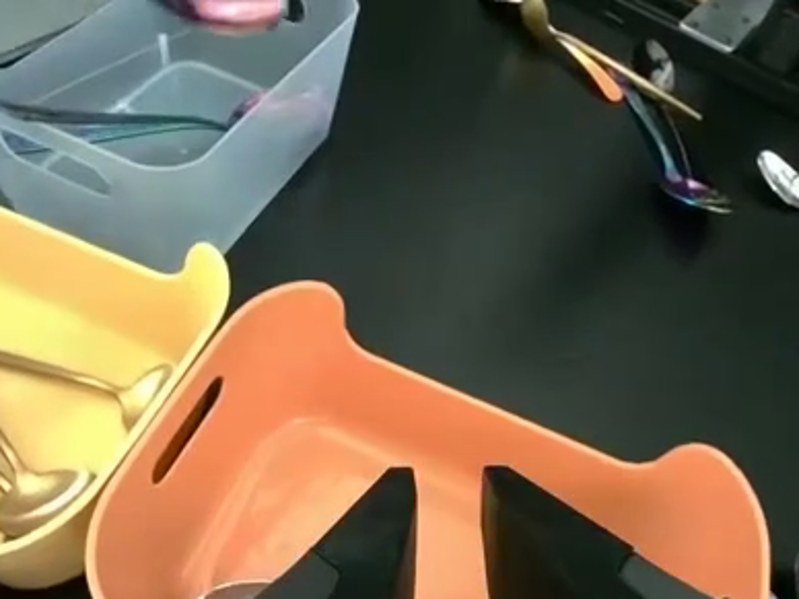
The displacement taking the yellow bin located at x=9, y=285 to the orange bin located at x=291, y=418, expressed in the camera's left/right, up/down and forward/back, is 13.8 cm right, 6.3 cm down and 1.6 cm back.
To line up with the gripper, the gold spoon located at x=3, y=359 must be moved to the right in this image.
